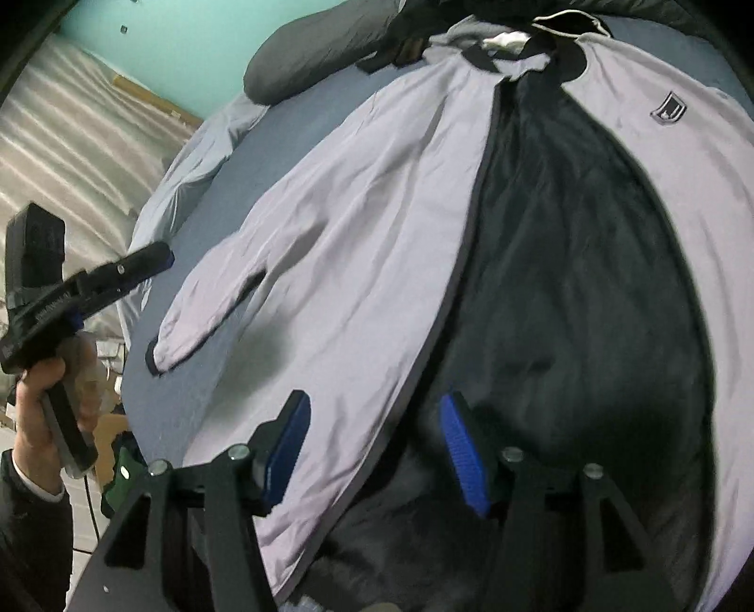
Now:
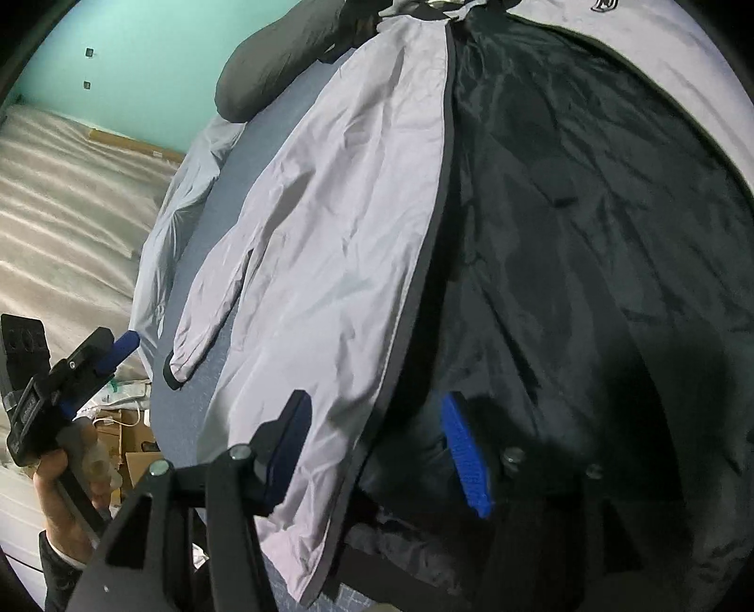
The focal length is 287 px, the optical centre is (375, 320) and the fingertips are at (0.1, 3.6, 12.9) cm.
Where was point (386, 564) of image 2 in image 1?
[335, 586]
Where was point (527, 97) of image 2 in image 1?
[550, 227]
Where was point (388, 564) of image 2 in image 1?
[336, 587]
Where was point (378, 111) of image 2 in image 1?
[403, 173]
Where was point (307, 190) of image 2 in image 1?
[317, 243]
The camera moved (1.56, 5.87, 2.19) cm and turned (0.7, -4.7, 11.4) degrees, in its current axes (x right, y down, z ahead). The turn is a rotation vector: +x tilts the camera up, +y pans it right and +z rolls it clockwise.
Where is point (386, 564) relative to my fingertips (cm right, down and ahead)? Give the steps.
Match in image 1: (335, 586)
Lens distortion: too large to triangulate
Depth ≈ 11.7 cm
Right of the camera ≈ 0.6 cm
Down from the camera ≈ 13.6 cm
Offset = (right, down, depth) - fingertips = (0.6, 13.6, 11.7) - (0.1, 3.6, 12.9) = (0.5, 10.0, -1.2) cm
Between the fingers? no
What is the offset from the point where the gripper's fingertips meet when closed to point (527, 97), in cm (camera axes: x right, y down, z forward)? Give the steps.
Match in image 1: (550, 227)
Lens distortion: too large to triangulate
Depth ≈ 11.8 cm
Right of the camera ≈ 9.4 cm
Down from the camera ≈ -13.9 cm
Offset = (right, down, depth) - fingertips = (9.4, -13.9, 11.8) - (0.1, 3.6, 12.9) = (9.3, -17.5, -1.1) cm
Between the fingers? no
